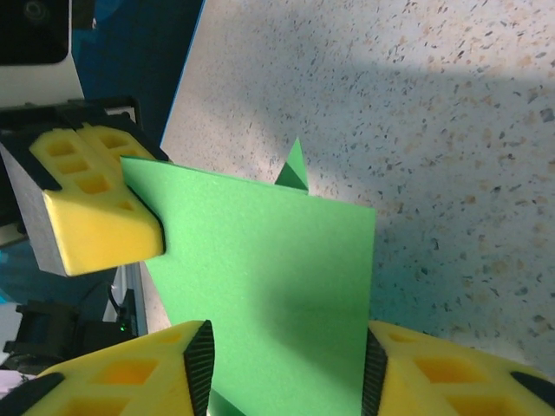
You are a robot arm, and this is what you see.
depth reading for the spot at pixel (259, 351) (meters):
0.11
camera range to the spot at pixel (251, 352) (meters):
0.11
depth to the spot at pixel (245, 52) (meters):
0.34
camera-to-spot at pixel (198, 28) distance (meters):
0.58
